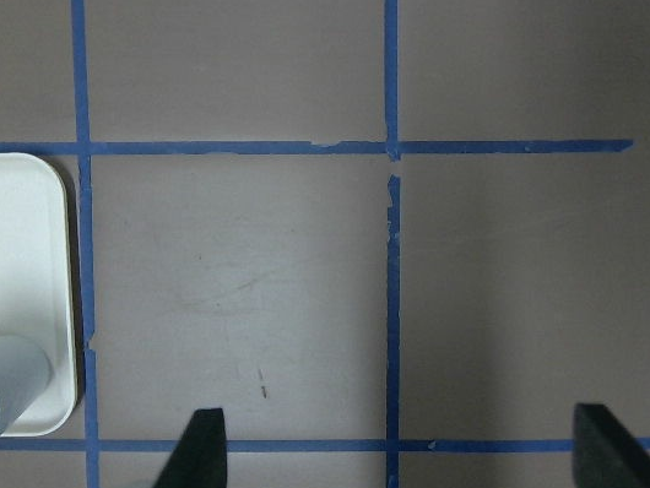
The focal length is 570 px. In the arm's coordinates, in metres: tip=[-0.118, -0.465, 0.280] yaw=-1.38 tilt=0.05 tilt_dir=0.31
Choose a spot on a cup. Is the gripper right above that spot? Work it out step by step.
Cup: pixel (3, 372)
Where the gripper would land: (369, 264)
Offset right in the picture ≈ -0.255 m
Offset up in the picture ≈ -0.063 m
Picture right, in the arm's axes = (cos(yaw), sin(yaw)) = (cos(-1.38), sin(-1.38)) = (0.190, -0.982)
Picture up, in the arm's axes = (-sin(yaw), cos(yaw)) = (0.982, 0.190)
Move = offset right · picture right + offset up · picture up = -0.255 · (0.190, -0.982) + (-0.063) · (0.982, 0.190) = (-0.110, 0.238) m
Target = tip + move = (-0.118, -0.465) + (-0.110, 0.238) = (-0.228, -0.227) m
Distance to move = √((-0.110)² + 0.238²) = 0.262 m
Lined up (within 0.02 m)? 0.262 ≥ 0.02, so no
